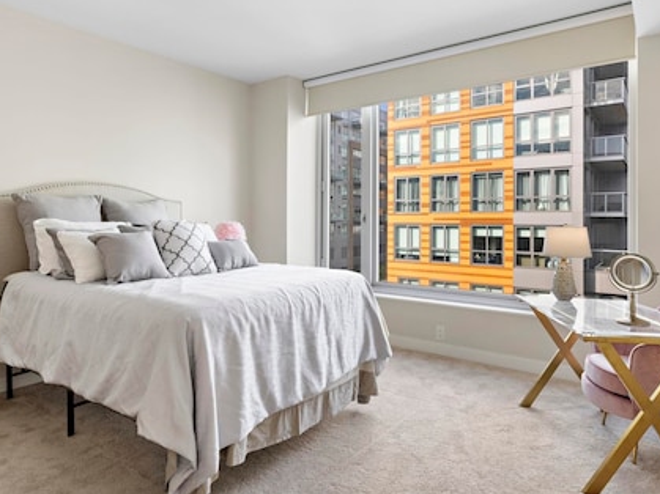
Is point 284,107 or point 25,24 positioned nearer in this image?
point 25,24

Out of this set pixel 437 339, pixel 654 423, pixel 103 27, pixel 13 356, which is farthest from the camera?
pixel 437 339

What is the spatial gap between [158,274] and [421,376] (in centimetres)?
196

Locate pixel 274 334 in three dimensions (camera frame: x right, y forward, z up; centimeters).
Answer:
(-25, 213, -39)

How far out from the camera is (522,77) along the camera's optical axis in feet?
11.4

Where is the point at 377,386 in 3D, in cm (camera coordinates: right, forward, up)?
(29, 301, -87)

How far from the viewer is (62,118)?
321 cm

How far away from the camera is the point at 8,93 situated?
292 cm

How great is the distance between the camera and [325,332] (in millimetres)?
2440

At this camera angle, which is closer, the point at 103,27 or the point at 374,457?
the point at 374,457

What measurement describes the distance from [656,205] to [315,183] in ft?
9.46

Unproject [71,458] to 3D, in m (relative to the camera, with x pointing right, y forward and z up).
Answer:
(-1.21, 2.18, -0.99)

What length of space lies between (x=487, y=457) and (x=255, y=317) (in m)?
1.29

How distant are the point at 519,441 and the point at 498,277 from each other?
5.70 ft

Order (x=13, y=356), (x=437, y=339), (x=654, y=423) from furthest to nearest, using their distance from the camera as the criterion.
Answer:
(x=437, y=339) > (x=13, y=356) > (x=654, y=423)

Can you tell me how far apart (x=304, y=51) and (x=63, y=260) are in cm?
245

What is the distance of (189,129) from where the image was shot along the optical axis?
4119 mm

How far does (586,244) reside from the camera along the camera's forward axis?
281 cm

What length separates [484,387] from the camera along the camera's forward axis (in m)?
3.22

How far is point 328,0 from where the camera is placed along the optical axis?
292cm

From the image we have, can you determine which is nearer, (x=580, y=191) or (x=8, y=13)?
(x=8, y=13)

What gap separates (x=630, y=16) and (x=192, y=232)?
10.2 ft

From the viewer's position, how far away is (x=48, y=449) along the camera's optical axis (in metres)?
2.26
